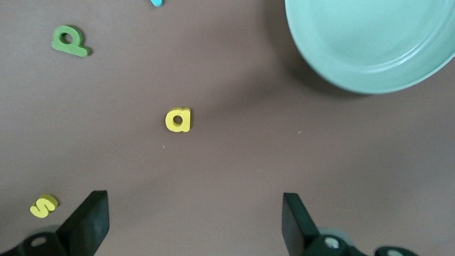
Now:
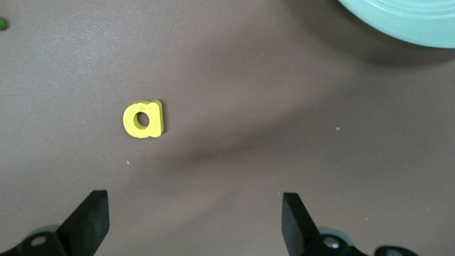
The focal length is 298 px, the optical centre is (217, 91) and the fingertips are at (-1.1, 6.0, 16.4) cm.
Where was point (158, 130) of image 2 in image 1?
[187, 127]
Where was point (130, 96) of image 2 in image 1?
[172, 104]
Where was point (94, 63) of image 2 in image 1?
[149, 81]
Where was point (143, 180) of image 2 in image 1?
[173, 160]
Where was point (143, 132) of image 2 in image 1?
[178, 128]
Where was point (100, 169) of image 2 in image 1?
[145, 150]
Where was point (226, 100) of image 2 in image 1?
[232, 110]
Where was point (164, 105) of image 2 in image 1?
[192, 111]
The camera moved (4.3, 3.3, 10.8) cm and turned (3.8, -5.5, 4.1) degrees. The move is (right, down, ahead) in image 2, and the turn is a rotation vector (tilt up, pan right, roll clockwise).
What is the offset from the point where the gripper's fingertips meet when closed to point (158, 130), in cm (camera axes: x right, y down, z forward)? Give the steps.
Match in image 1: (187, 127)
Lens distortion: small
Corrected for the turn = (187, 127) rotated by (-3.8, 5.5, -4.1) degrees = (219, 148)
Shift in x = 219 - 158 = 61 px
Pixels from centre = 219 - 217 = 2 px
Depth = (focal length * move right - pixels from centre * move ahead) / shift = (298 * 4.3 - 2 * 10.8) / 61 = (1281.4 - 21.6) / 61 = 1259.8 / 61 = 20.7 cm
Right of the camera = (x - centre x) * depth / focal length = (158 - 217) * 20.7 / 298 = -4.1 cm
Down from the camera = (y - centre y) * depth / focal length = (130 - 91) * 20.7 / 298 = 2.7 cm
From the fingertips = (right, down, depth) - fingertips = (-4.1, 2.7, 20.7) - (-1.1, 6.0, 16.4) = (-3.0, -3.3, 4.3) cm
Is that point where the fingertips would close? no
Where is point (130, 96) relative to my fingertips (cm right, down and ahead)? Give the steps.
Match in image 1: (172, 104)
Lens distortion: small
Corrected for the turn = (172, 104) rotated by (-3.8, 5.5, -4.1) degrees = (202, 126)
Shift in x = 202 - 130 = 72 px
Pixels from centre = 202 - 217 = -15 px
Depth = (focal length * move right - pixels from centre * move ahead) / shift = (298 * 4.3 - (-15) * 10.8) / 72 = (1281.4 - (-162)) / 72 = 1443.4 / 72 = 20.0 cm
Right of the camera = (x - centre x) * depth / focal length = (130 - 217) * 20.0 / 298 = -5.8 cm
Down from the camera = (y - centre y) * depth / focal length = (96 - 91) * 20.0 / 298 = 0.3 cm
From the fingertips = (right, down, depth) - fingertips = (-5.8, 0.3, 20.0) - (-1.1, 6.0, 16.4) = (-4.7, -5.7, 3.6) cm
Is that point where the fingertips would close? no
